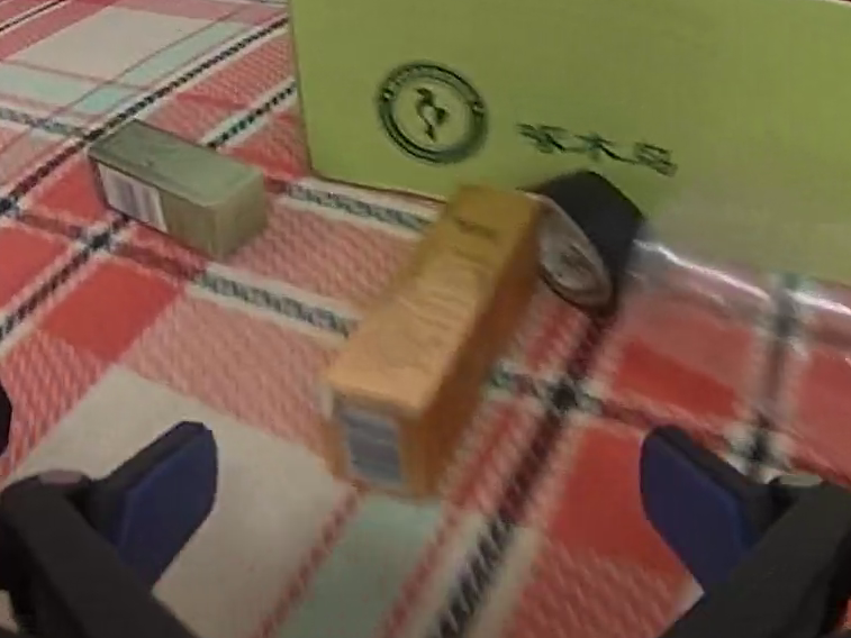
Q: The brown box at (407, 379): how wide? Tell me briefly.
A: 1.2 inches or so.
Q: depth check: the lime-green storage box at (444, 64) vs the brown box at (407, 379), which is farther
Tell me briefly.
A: That would be the lime-green storage box.
